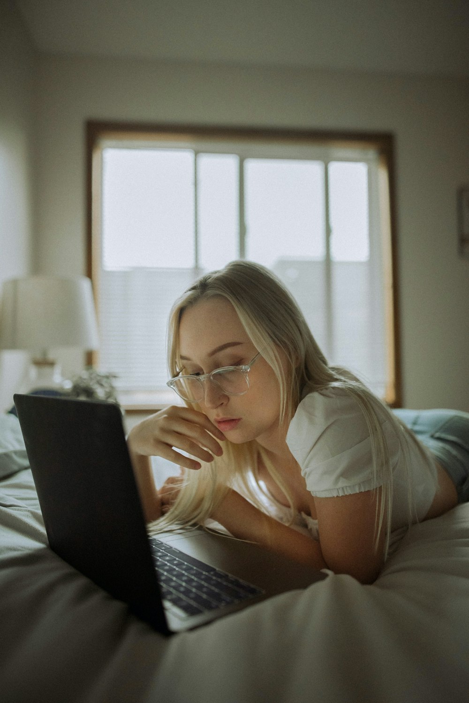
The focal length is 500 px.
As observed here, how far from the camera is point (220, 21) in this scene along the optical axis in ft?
9.42

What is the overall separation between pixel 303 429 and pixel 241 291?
0.29m

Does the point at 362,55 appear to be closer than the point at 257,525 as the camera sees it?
No

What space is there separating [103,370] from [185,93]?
190 centimetres

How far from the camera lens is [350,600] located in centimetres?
56

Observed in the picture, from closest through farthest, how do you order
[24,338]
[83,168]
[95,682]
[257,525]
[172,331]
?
[95,682] < [257,525] < [172,331] < [24,338] < [83,168]

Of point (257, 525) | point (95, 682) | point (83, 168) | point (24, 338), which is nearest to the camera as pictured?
point (95, 682)

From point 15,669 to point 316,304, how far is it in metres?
3.13

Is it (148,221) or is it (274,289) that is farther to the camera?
(148,221)

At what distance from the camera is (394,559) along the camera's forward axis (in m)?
0.77

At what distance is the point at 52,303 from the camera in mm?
2363

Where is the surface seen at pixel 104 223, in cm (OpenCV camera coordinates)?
(-86, -85, 328)

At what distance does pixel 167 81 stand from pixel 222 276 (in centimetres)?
282

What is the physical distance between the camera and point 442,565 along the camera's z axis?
2.17 feet

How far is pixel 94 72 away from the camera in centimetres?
320

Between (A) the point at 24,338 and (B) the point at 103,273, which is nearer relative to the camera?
(A) the point at 24,338

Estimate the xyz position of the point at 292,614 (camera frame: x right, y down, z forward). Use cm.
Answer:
(6, 28, 52)

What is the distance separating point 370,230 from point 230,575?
3.23 metres

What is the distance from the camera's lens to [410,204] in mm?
3469

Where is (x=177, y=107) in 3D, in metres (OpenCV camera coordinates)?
(-0.37, -1.60, 3.26)

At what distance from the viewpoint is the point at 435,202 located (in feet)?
11.5

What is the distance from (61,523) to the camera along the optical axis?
678 millimetres

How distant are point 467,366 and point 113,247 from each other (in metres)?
2.57
